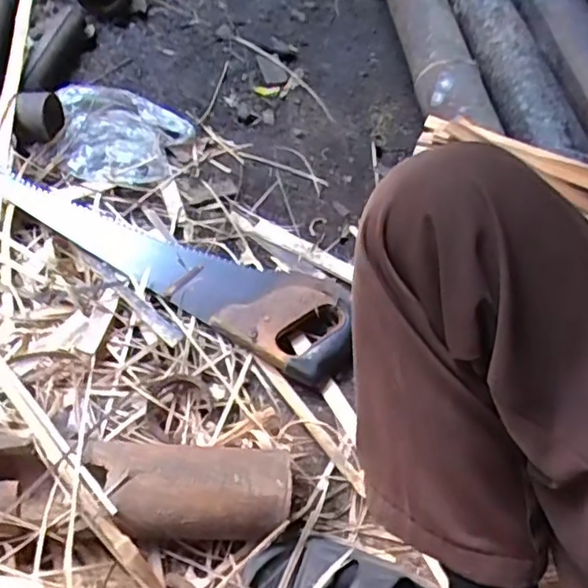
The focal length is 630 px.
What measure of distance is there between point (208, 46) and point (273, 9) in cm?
14.5

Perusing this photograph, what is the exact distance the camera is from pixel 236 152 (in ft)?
2.986

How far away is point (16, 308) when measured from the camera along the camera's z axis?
26.57 inches

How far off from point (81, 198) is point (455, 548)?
60.0 cm

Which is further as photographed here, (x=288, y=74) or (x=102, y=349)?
(x=288, y=74)

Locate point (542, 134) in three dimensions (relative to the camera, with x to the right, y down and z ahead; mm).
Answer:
(312, -201, 796)

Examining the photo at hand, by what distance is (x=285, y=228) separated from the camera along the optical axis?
0.844 metres

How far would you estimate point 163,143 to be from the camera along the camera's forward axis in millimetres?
906

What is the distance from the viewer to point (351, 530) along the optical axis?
0.636m

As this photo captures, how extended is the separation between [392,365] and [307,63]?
2.558ft

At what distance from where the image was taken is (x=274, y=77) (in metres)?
1.036

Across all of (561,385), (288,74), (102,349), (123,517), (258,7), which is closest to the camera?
(561,385)

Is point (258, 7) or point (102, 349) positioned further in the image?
point (258, 7)

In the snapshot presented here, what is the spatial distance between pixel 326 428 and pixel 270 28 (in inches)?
30.18

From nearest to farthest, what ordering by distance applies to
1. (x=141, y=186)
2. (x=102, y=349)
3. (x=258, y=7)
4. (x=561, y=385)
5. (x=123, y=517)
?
(x=561, y=385) < (x=123, y=517) < (x=102, y=349) < (x=141, y=186) < (x=258, y=7)

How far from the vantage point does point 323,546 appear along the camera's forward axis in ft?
1.998

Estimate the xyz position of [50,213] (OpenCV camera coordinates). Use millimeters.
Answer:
(-295, -98, 752)

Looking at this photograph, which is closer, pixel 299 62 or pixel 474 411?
pixel 474 411

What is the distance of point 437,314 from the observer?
0.374 m

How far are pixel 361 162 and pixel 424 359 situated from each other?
0.590 m

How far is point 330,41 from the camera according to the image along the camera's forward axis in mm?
1110

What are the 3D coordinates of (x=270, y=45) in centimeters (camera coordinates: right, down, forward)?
(-4.1, -43.1, 108.2)

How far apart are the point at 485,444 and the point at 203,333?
397 millimetres
